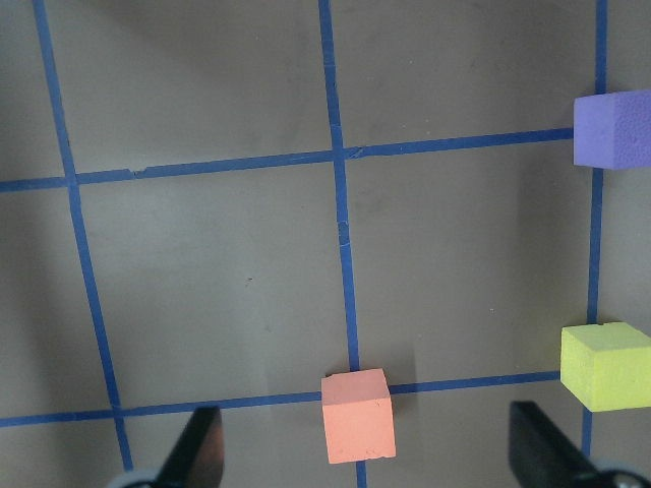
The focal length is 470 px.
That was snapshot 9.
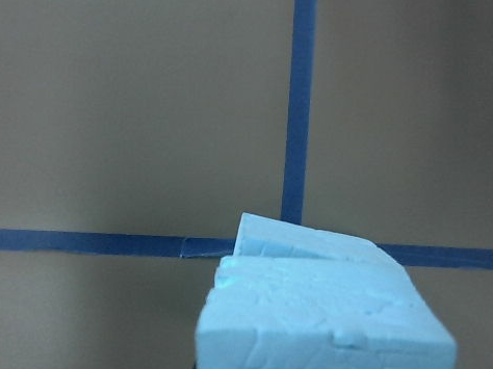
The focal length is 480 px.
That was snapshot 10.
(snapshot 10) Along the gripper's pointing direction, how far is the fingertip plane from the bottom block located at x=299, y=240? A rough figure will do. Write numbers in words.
five centimetres
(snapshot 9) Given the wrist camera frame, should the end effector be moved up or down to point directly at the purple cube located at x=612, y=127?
up
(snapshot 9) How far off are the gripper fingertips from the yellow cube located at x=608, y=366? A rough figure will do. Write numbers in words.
thirty-five centimetres
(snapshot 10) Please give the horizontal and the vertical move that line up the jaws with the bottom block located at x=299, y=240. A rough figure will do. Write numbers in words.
left: zero centimetres / up: three centimetres
